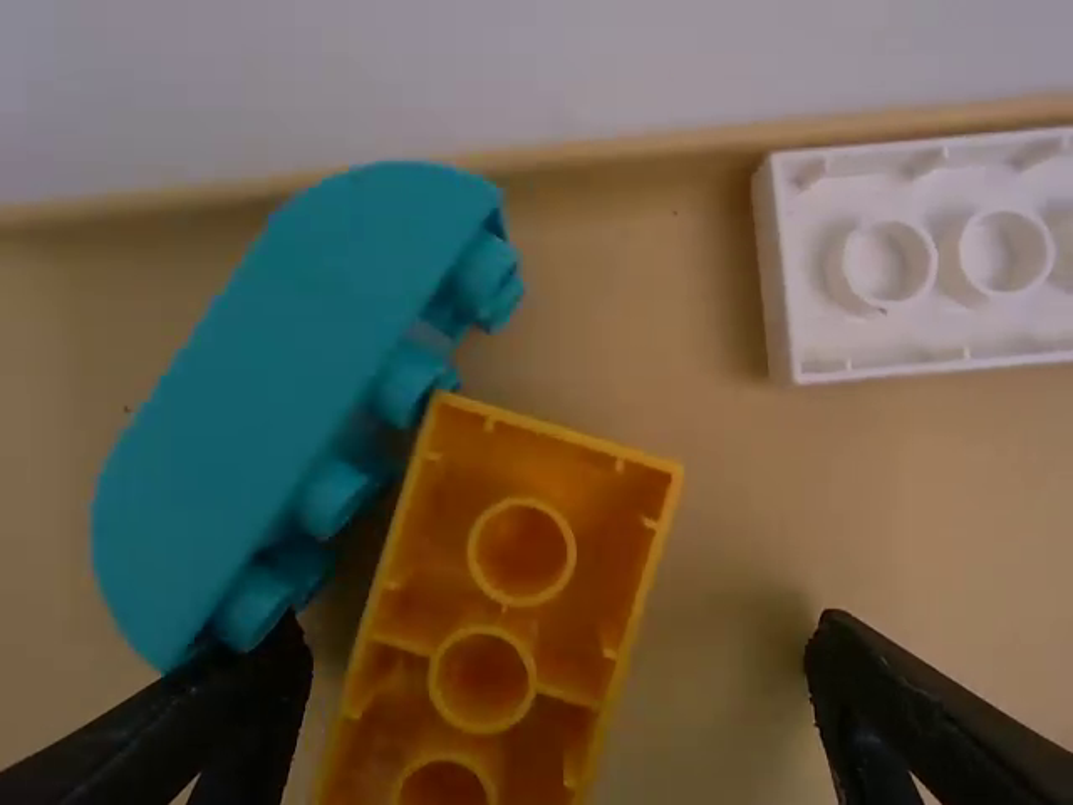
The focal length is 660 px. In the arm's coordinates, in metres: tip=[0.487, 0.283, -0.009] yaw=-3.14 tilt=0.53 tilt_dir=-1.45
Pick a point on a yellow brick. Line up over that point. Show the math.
Yellow brick: pixel (570, 487)
Going straight down, the gripper lands at: (554, 646)
Offset right in the image ≈ 0.003 m
Offset up in the image ≈ 0.023 m
Image right, in the arm's axes = (cos(yaw), sin(yaw)) = (cos(-3.14), sin(-3.14)) = (-1.000, -0.002)
Image up, in the arm's axes = (-sin(yaw), cos(yaw)) = (0.002, -1.000)
Move = offset right × image right + offset up × image up = 0.003 × (-1.000, -0.002) + 0.023 × (0.002, -1.000) = (-0.003, -0.023) m
Target = tip + move = (0.487, 0.283) + (-0.003, -0.023) = (0.484, 0.260) m
Length of the move = √((-0.003)² + (-0.023)²) = 0.023 m
Lined up before the move (within 0.02 m)? 0.023 ≥ 0.02, so no
